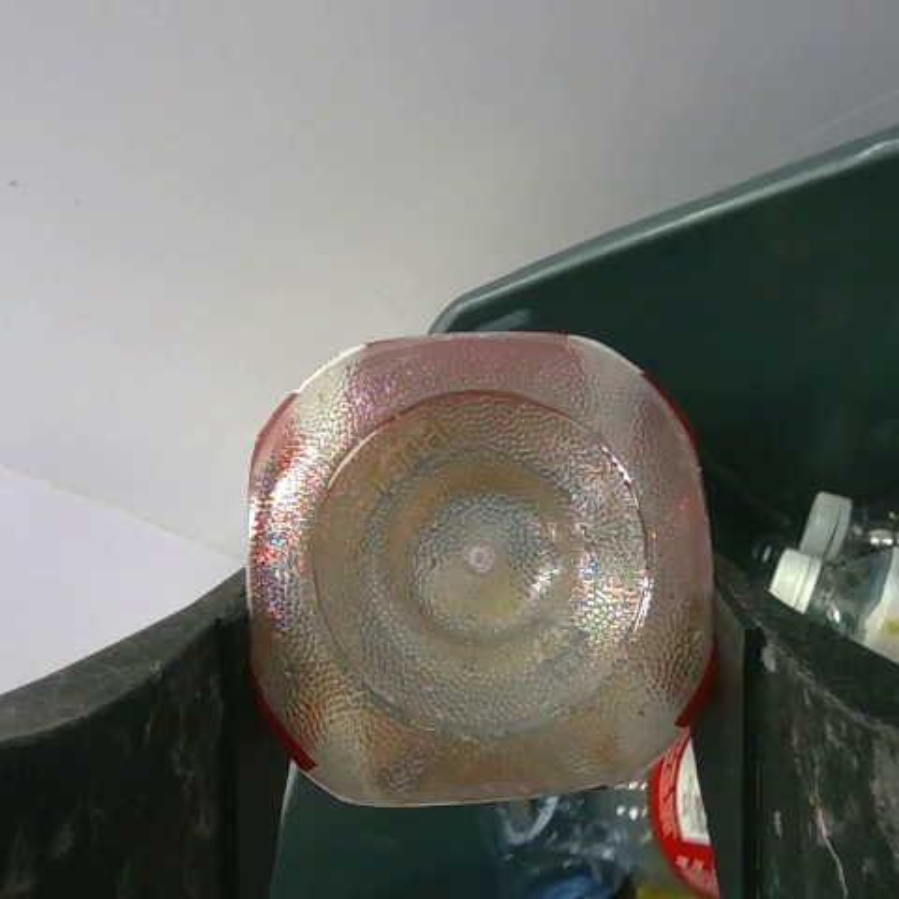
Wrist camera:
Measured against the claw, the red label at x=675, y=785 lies right.
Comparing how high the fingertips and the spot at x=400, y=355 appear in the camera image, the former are lower.
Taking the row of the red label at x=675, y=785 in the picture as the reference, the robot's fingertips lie above it.
